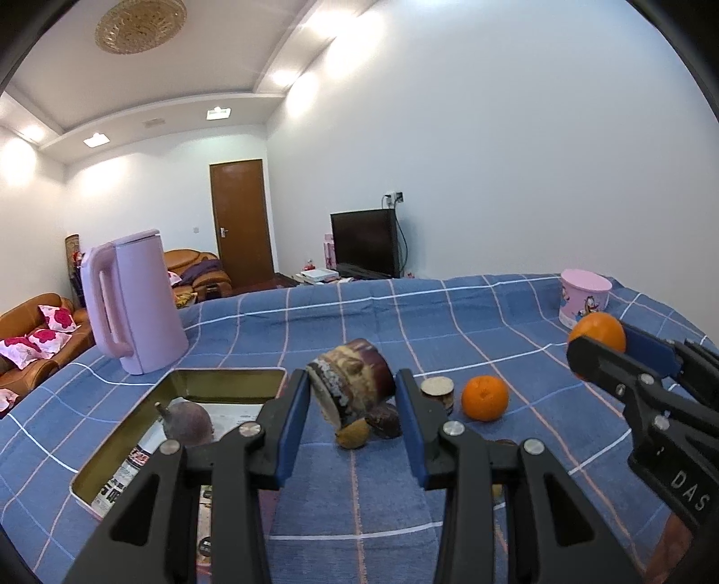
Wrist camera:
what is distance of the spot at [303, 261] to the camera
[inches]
roughly 132.3 in
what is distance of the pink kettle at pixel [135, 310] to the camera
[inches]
roughly 12.3 in
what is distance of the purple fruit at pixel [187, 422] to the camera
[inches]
roughly 7.4 in
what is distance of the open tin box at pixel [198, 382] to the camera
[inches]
roughly 10.4 in
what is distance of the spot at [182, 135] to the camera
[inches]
roughly 118.5 in
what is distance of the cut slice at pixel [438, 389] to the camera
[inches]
roughly 9.2 in
